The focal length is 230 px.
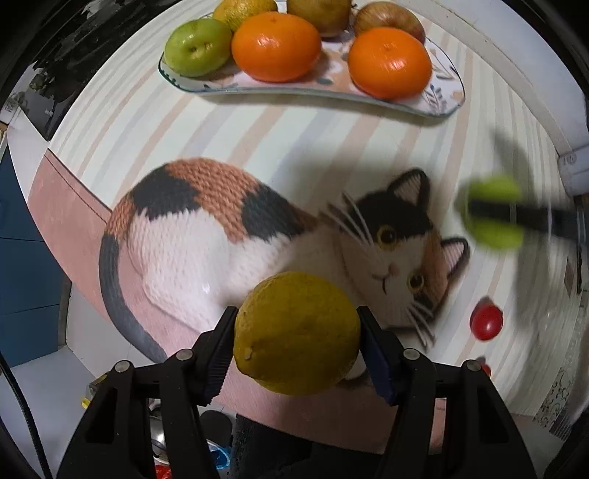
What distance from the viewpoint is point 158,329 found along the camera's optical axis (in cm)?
13.8

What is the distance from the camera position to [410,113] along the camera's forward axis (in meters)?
0.151

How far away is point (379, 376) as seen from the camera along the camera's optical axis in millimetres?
73

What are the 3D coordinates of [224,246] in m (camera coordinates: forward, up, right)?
(0.142, 0.003, -0.046)

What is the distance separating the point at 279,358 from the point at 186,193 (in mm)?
125

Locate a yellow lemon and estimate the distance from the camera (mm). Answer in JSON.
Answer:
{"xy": [296, 334], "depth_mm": 83}

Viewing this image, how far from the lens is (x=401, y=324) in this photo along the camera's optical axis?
145 millimetres

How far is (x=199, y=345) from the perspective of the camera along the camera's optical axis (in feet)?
0.263

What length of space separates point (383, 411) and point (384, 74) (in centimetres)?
25.1

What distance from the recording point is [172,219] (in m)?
0.141

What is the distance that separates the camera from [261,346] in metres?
0.081

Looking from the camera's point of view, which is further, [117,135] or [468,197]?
[117,135]

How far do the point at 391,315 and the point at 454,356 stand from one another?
0.282 ft

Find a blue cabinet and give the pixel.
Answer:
[22, 236]

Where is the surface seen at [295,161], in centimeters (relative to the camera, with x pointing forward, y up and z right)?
(14.6, 6.0, 0.0)

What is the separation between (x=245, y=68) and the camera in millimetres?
116

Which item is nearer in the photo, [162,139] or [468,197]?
[468,197]

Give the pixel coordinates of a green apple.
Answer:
(197, 48)

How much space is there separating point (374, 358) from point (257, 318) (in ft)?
0.165

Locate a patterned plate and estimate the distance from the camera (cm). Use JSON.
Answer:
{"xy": [438, 107], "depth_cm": 13.0}
